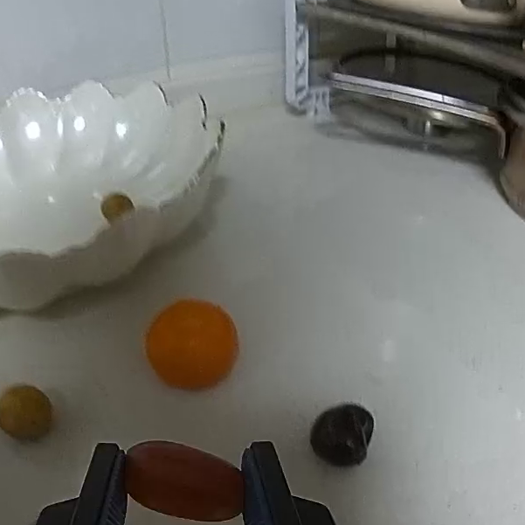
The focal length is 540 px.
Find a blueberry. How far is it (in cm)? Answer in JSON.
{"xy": [342, 431], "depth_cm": 21.3}
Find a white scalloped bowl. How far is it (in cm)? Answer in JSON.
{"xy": [23, 176], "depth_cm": 44.6}
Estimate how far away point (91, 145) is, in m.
0.445
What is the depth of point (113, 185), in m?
0.418
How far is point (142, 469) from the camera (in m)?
0.118
